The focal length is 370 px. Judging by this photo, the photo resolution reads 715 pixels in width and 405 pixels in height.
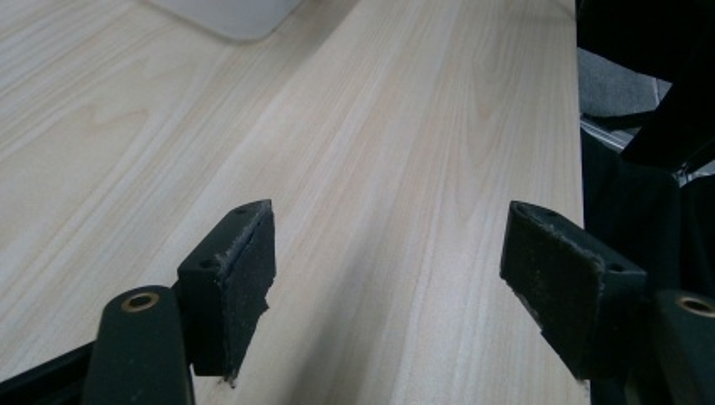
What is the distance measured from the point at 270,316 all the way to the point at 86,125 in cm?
12.3

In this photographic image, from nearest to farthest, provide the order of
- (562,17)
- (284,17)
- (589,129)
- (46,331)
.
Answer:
(46,331) < (284,17) < (562,17) < (589,129)

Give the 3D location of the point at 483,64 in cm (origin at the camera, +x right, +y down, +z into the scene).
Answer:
(9.0, -9.9, 26.2)

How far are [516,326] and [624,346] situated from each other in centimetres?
10.4

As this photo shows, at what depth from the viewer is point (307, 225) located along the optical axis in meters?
0.166

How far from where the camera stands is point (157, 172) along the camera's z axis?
163 millimetres

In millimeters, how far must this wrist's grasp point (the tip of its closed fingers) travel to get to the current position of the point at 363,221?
60

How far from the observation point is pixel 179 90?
19.0cm

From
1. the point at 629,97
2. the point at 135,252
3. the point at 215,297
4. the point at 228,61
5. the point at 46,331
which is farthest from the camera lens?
the point at 629,97

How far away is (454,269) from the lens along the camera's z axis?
171 millimetres

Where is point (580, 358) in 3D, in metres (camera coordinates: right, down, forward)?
(0.042, 0.029, 0.068)

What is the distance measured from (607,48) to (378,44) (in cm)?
119.0

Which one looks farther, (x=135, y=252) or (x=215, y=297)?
(x=135, y=252)

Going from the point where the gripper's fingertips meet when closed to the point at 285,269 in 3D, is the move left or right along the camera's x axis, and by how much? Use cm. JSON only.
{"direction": "left", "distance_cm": 4.0}

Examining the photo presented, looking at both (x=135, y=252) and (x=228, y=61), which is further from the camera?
(x=228, y=61)

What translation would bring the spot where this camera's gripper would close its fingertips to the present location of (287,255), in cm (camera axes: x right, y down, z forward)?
(-3.9, 1.5, 4.3)

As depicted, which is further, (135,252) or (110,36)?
(110,36)

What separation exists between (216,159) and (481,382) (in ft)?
0.496

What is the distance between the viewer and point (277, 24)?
0.766 ft

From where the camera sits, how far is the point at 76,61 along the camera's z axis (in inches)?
7.26

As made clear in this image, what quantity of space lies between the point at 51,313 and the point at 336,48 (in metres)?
0.199

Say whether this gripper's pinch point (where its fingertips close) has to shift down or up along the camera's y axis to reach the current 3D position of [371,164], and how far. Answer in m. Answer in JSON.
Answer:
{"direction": "up", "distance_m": 0.027}

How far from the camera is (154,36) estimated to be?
205 mm

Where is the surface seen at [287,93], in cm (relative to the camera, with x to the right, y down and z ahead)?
(-3.9, -6.1, 20.5)

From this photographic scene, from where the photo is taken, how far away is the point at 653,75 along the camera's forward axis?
1.142 meters

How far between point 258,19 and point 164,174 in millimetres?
125

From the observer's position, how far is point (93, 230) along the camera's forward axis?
144 mm
